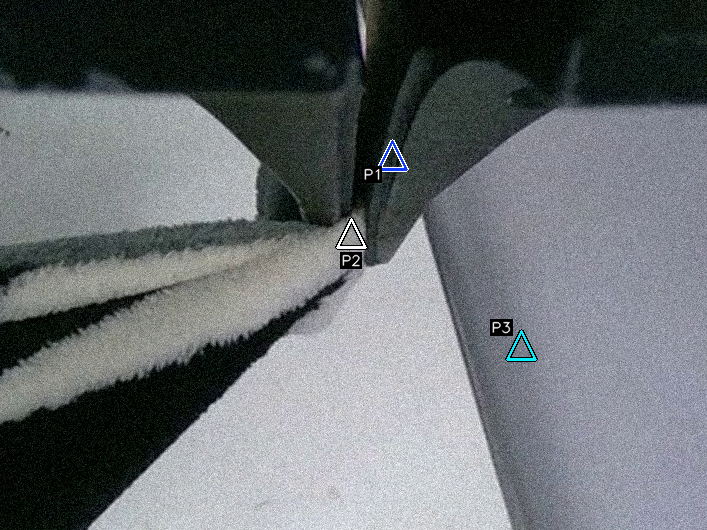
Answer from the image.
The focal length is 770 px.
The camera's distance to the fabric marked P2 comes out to 127 mm.
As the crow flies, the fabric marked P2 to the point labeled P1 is 34 mm.
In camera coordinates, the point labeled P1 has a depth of 95 mm.
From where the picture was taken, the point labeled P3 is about 441 mm away.
